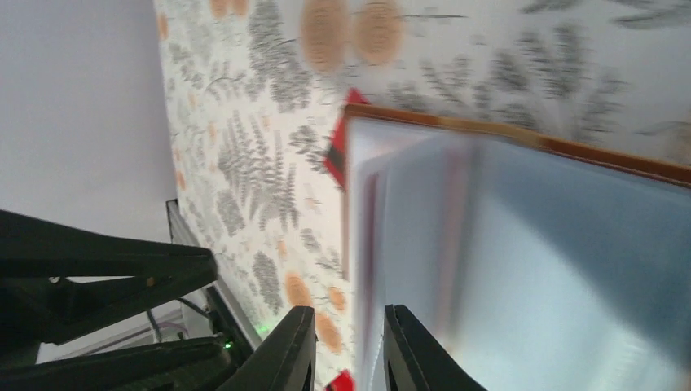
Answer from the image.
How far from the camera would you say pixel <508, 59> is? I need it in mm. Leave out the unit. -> 114
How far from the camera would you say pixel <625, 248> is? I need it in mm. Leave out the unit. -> 96
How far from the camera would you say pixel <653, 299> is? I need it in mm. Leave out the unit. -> 93
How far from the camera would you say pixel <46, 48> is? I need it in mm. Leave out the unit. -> 416
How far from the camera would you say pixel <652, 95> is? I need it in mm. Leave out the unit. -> 88
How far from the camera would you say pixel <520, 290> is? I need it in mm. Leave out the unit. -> 124
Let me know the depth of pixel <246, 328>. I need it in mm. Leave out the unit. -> 401
